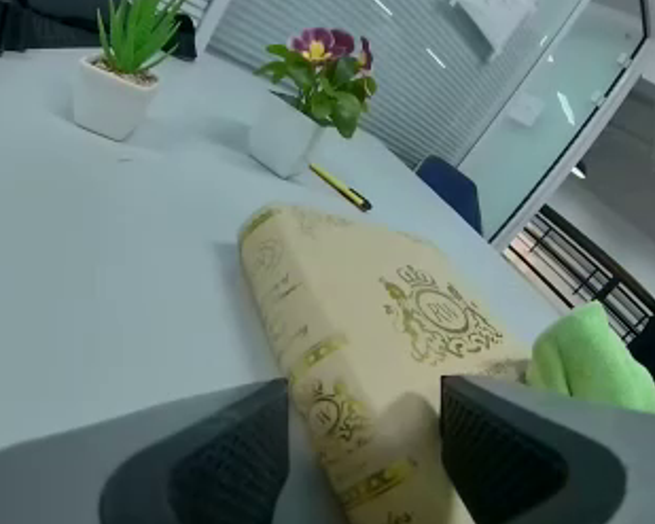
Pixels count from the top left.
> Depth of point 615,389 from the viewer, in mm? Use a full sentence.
The estimated depth of point 615,389 from the camera is 102 millimetres.
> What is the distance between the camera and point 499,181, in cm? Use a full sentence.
The distance between the lens and point 499,181 is 162.9 centimetres.
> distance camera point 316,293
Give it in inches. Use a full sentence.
Point 316,293 appears at a camera distance of 5.2 inches.
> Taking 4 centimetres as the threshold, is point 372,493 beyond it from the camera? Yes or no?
Yes
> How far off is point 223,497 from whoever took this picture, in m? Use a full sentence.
The range from the camera to point 223,497 is 0.063 metres.
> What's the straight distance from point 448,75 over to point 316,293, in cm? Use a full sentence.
As the crow flies, point 448,75 to point 316,293 is 109.4 centimetres.
